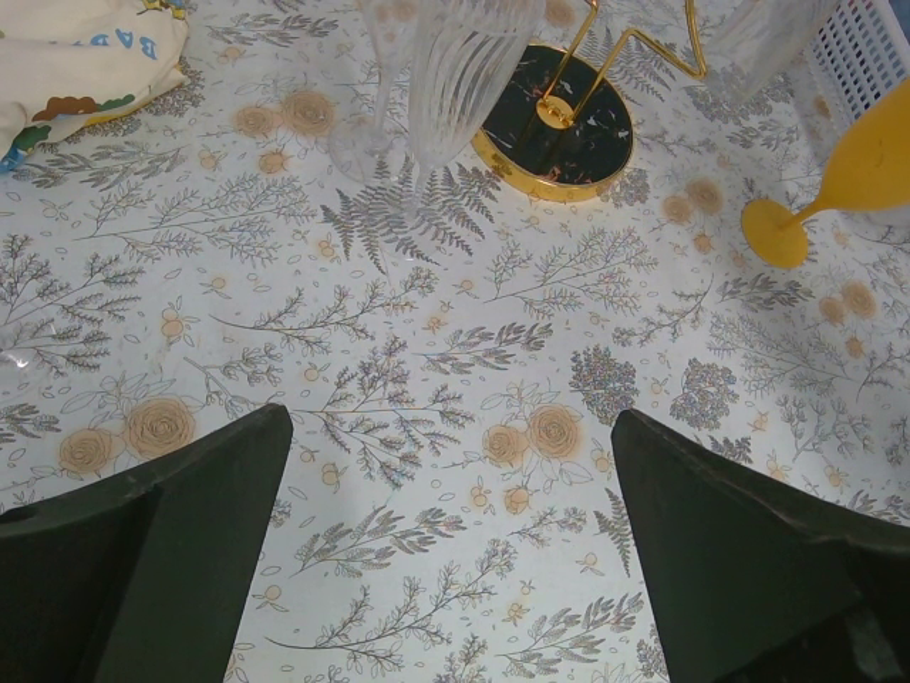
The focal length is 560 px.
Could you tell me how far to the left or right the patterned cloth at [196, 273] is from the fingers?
For the patterned cloth at [196, 273]: 17.3 centimeters left.
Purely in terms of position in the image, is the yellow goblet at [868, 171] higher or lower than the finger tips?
In the image, the yellow goblet at [868, 171] appears higher than the finger tips.
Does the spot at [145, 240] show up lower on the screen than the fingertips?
Nope.
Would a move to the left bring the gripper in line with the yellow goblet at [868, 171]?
Nope.
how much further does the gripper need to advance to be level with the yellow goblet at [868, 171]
Something like 28.3 centimeters.
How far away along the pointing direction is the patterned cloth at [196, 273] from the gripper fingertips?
Approximately 19.7 centimeters.
